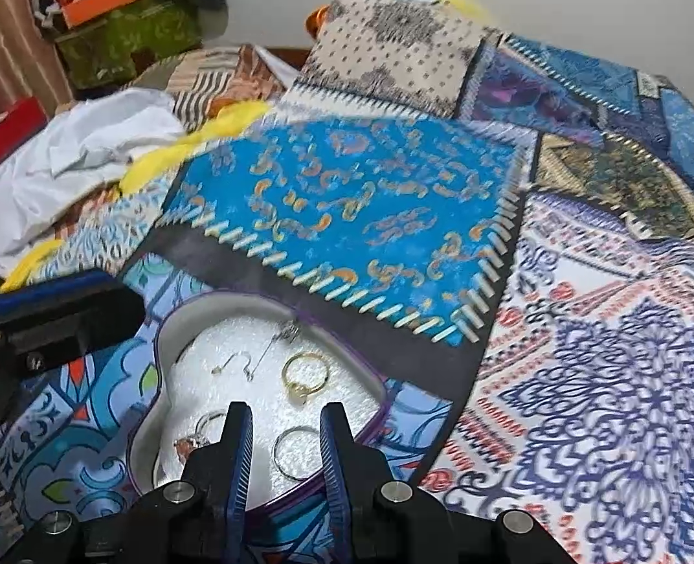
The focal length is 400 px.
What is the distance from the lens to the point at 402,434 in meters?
0.163

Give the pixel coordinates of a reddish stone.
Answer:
[184, 448]

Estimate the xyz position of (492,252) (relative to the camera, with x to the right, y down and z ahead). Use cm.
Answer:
(8.4, -1.8, 22.1)

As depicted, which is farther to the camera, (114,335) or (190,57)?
(190,57)

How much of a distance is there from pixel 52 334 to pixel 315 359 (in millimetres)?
105

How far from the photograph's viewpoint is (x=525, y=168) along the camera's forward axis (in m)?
0.326

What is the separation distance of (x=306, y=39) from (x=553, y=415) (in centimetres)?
159.1

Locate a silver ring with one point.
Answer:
[292,452]

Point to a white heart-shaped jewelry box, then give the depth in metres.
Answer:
(162,369), 0.148 metres

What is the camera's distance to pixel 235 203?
0.234 meters

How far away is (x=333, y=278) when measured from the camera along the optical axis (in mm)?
219

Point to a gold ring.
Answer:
[306,376]

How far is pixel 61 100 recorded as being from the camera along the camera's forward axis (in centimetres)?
124.5

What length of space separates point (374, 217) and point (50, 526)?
224 millimetres

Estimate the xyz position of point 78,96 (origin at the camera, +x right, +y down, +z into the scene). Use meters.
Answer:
(-1.098, -0.841, 1.295)

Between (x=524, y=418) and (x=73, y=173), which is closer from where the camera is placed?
(x=524, y=418)

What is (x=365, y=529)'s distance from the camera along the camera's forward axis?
6.8 cm

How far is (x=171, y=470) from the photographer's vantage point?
12.6 cm

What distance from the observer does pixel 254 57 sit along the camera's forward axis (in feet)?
2.724

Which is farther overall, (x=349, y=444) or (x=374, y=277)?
(x=374, y=277)

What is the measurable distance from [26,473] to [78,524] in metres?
0.134
